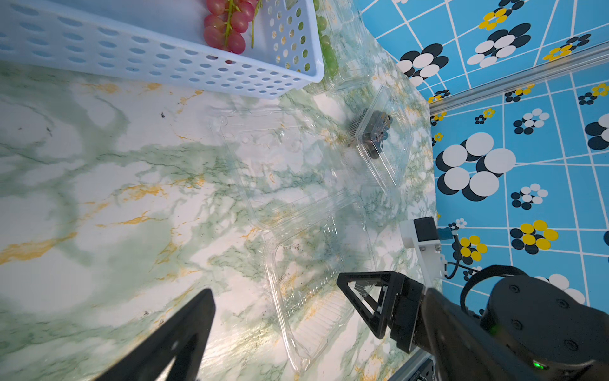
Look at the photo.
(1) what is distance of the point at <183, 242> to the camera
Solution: 7.9in
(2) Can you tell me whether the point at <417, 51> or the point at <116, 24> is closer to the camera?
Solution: The point at <116, 24>
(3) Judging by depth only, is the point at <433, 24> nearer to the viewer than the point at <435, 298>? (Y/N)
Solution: N
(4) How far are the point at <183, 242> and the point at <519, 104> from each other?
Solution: 38.4in
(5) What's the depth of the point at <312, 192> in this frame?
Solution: 12.9in
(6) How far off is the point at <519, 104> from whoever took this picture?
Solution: 27.3in
